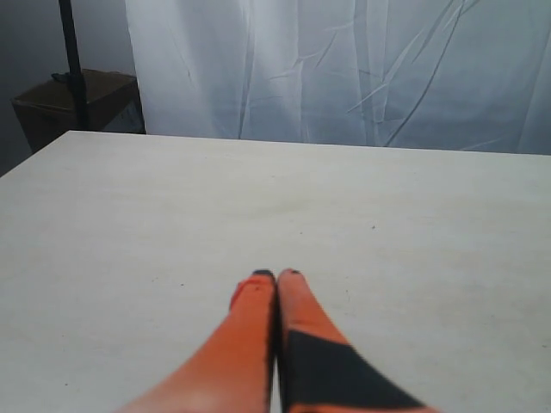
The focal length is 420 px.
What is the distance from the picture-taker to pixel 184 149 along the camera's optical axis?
2.212 ft

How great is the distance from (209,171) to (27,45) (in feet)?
2.04

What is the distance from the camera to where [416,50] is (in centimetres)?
73.4

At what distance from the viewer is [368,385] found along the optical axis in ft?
0.22

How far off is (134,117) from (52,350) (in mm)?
720

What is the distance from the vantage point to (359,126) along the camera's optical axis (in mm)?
814

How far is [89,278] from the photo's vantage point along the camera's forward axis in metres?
0.41

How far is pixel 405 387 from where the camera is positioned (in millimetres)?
315

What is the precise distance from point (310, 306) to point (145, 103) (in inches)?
30.88

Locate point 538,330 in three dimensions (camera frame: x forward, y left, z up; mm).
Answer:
(361, -223, -121)

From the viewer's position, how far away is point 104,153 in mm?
655

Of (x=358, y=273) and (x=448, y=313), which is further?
(x=358, y=273)

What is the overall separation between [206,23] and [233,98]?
5.43 inches

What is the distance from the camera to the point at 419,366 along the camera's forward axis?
1.081 ft

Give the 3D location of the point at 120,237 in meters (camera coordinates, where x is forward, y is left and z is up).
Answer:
(0.470, 0.170, -0.055)

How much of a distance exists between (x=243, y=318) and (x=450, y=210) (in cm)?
49.1

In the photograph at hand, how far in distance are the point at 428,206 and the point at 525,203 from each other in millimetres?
124

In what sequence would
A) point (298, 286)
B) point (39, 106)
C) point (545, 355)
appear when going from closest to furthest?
point (298, 286) → point (545, 355) → point (39, 106)

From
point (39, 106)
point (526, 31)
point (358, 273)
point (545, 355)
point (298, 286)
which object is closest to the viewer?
point (298, 286)

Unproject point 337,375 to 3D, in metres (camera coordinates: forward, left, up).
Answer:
(0.069, -0.010, -0.030)

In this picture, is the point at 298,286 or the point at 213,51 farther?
the point at 213,51

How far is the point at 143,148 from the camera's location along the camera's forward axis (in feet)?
2.21
